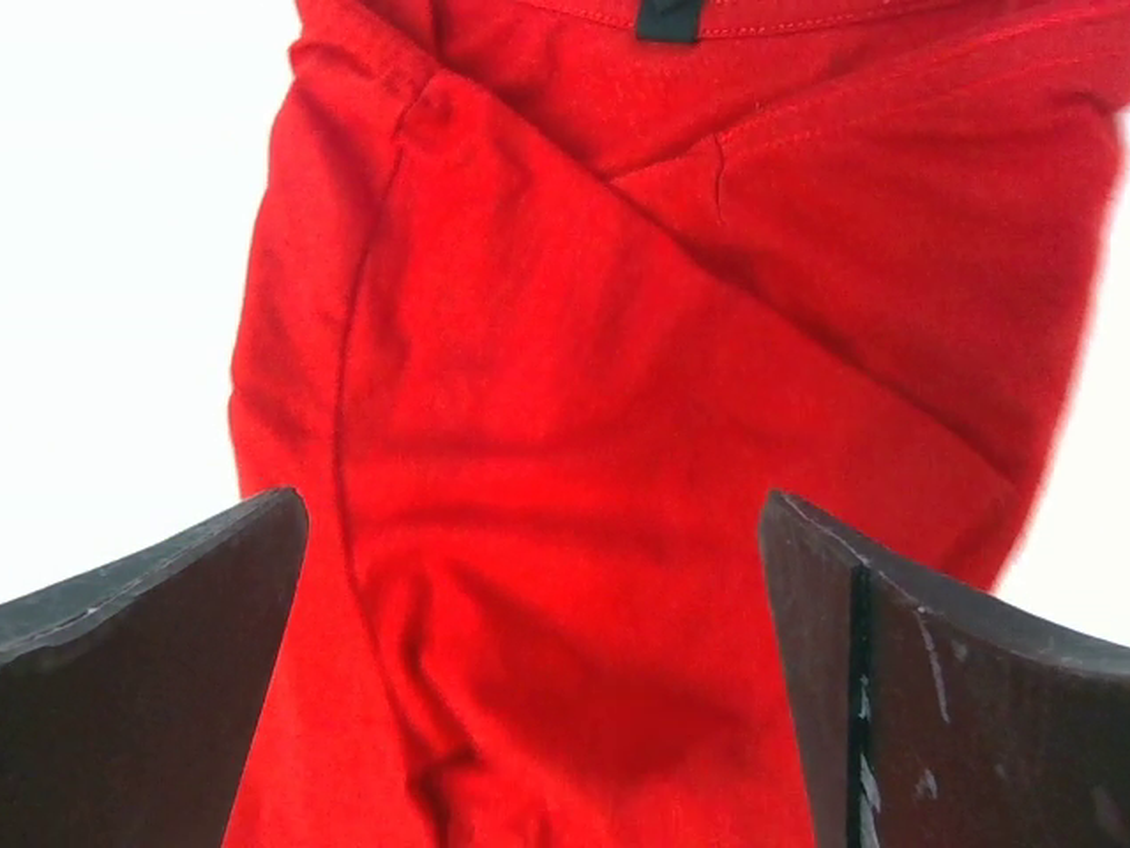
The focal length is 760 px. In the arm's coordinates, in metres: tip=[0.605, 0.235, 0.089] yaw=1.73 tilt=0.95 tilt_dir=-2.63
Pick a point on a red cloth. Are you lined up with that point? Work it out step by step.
Red cloth: pixel (661, 278)
Spot straight below the gripper: (630, 484)
Error right in the picture: about 0.010 m
Error up in the picture: about 0.054 m
Picture right, in the arm's axes = (cos(yaw), sin(yaw)) = (cos(1.73), sin(1.73)) = (-0.159, 0.987)
Picture up, in the arm's axes = (-sin(yaw), cos(yaw)) = (-0.987, -0.159)
Move = error right * picture right + error up * picture up = 0.010 * (-0.159, 0.987) + 0.054 * (-0.987, -0.159) = (-0.055, 0.001) m
Target = tip + move = (0.605, 0.235) + (-0.055, 0.001) = (0.550, 0.236) m
Length of the move = sqrt((-0.055)^2 + 0.001^2) = 0.055 m
Lined up (within 0.02 m)? 0.055 >= 0.02, so no
